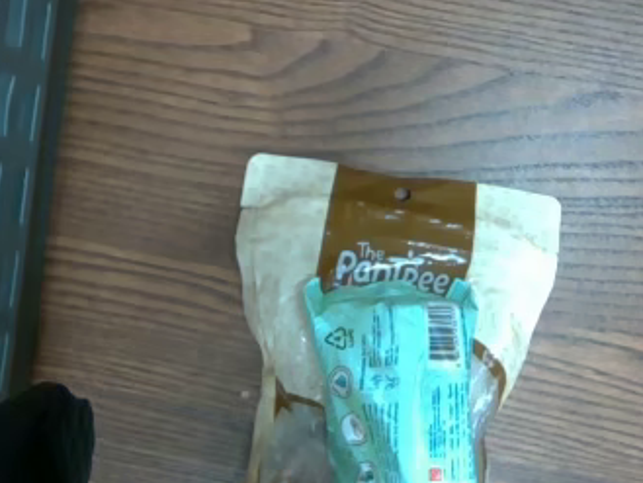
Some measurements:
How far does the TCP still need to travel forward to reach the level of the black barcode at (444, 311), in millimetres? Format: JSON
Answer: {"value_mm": 155}
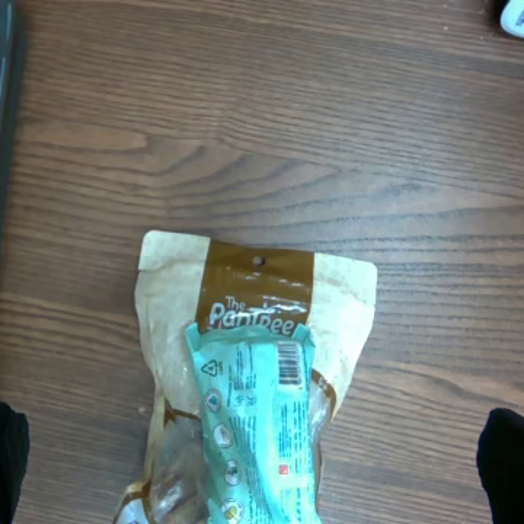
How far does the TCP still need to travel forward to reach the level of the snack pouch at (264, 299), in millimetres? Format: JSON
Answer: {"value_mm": 181}
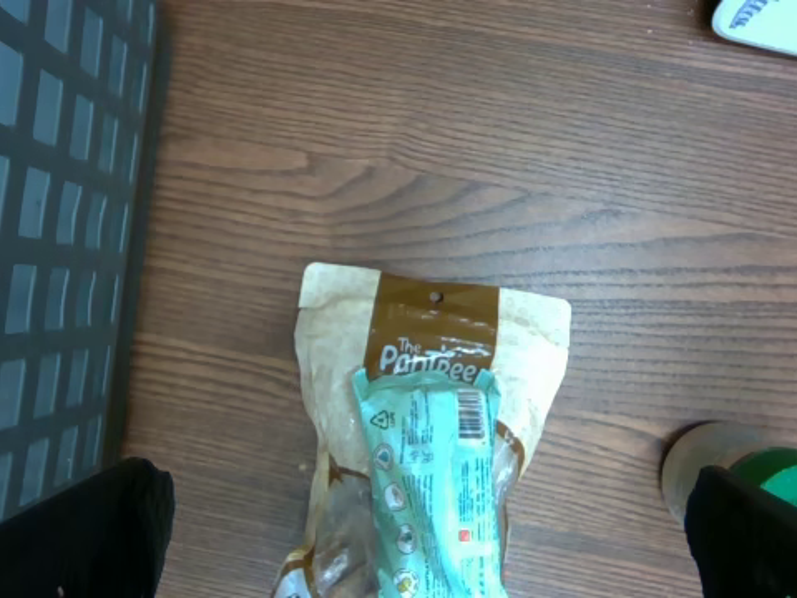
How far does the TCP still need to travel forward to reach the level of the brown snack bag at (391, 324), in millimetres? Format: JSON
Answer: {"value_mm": 186}
